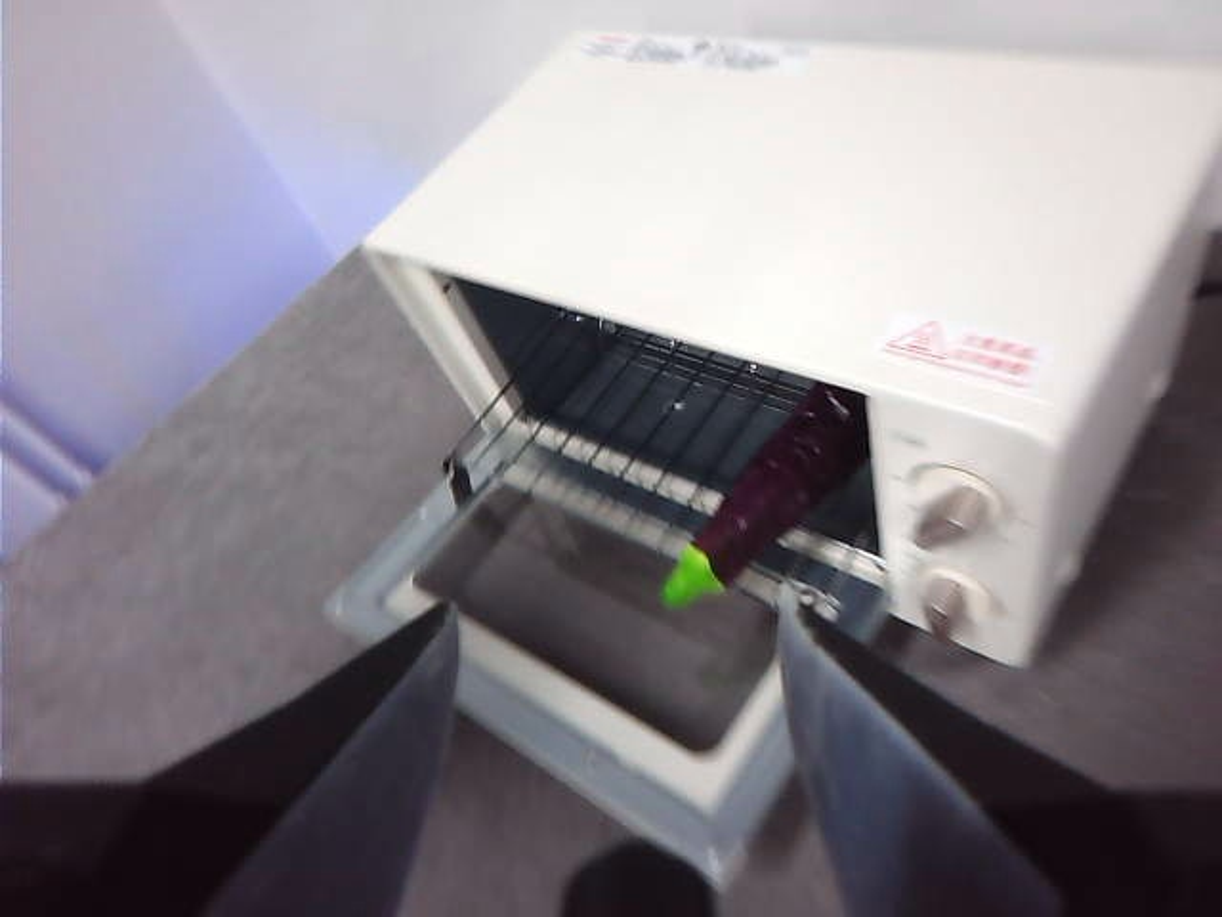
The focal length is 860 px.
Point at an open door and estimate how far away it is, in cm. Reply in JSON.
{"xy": [575, 660], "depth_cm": 50.4}
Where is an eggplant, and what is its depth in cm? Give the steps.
Position in the image: (781, 484)
Edge pixels: (740, 478), (795, 526)
Span in pixels = sqrt((795 - 740)^2 + (526 - 478)^2) = 73 px
Real span: about 3.5 cm
Depth = focal length * real span / span in pixels = 860 * 3.5 / 73 = 41.2 cm
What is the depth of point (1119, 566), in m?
0.449
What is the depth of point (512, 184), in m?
0.448
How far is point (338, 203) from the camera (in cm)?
128.9
